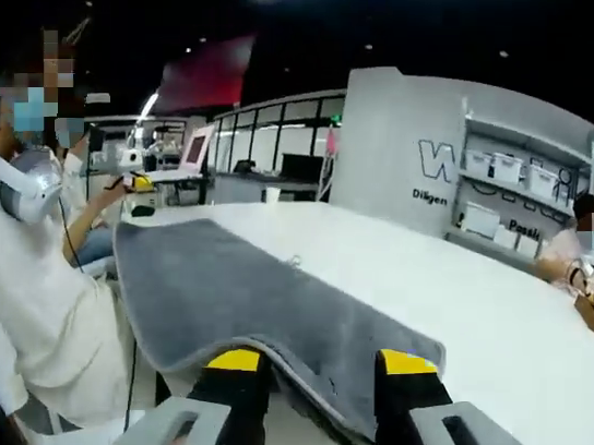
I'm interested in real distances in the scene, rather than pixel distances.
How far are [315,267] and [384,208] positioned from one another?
2539mm

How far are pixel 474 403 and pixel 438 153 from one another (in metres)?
2.883

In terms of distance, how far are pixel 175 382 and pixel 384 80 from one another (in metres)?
3.421

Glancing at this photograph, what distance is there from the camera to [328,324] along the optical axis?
0.298 meters

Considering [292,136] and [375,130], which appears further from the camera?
[292,136]

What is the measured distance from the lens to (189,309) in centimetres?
28.6

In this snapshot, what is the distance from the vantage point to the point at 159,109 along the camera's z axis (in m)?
0.969

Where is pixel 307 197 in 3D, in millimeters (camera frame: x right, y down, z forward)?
(142, -340, 3185)

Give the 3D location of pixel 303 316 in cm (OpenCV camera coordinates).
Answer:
(0.7, 13.5, 31.2)

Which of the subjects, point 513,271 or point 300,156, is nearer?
point 513,271

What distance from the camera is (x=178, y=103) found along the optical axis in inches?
36.05

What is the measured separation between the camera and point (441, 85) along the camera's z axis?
2.160m

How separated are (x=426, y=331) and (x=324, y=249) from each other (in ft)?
1.201

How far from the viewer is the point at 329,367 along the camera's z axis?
0.722 feet

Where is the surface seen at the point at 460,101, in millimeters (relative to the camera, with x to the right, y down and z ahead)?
(1956, -1587, 2047)

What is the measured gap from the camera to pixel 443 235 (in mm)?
2379

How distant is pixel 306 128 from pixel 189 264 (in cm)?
448.1

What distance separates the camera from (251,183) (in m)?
2.696

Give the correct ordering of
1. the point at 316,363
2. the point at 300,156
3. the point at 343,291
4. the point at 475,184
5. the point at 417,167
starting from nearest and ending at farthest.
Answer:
the point at 316,363 < the point at 343,291 < the point at 475,184 < the point at 417,167 < the point at 300,156

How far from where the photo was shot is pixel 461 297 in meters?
0.419

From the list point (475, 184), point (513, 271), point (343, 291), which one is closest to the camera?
point (343, 291)

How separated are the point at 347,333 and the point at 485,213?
2.311 metres

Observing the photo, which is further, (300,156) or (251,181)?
(300,156)
